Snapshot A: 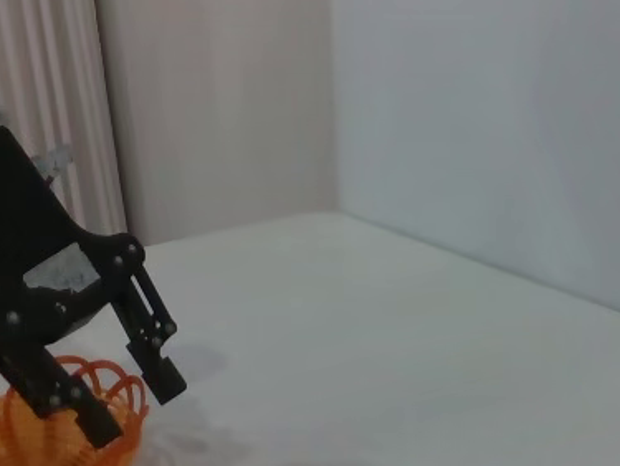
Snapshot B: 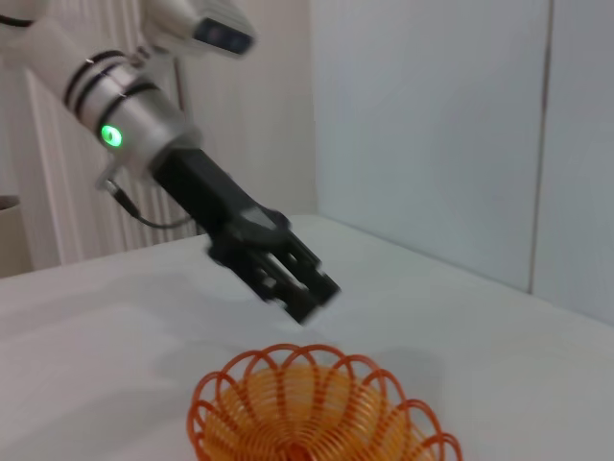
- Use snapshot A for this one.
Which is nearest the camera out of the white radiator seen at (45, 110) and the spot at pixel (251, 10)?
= spot at pixel (251, 10)
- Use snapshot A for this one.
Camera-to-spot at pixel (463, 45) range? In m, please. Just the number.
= 0.683
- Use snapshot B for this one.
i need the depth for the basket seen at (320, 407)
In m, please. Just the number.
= 0.370
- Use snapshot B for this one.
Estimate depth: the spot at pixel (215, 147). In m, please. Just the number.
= 1.324
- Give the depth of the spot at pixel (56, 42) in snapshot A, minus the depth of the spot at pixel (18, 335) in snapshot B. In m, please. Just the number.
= 0.978
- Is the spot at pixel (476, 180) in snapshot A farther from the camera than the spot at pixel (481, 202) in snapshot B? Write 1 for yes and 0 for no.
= 1
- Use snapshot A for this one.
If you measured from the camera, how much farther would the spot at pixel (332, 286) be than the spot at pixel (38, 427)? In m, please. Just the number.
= 0.244
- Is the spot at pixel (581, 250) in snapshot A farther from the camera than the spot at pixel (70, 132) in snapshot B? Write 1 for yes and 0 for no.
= 0
